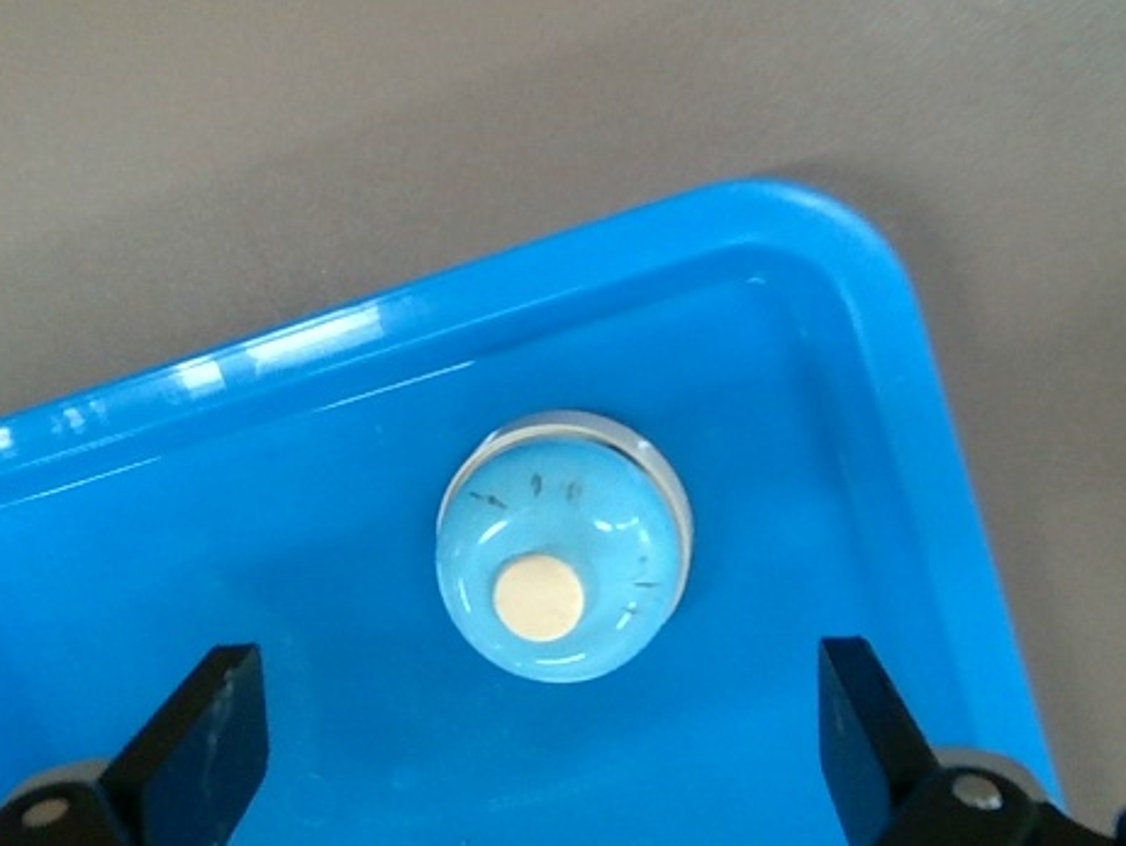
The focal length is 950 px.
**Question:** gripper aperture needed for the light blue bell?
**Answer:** It measures about 6.0 centimeters.

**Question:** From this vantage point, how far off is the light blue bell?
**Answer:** 21.0 centimeters.

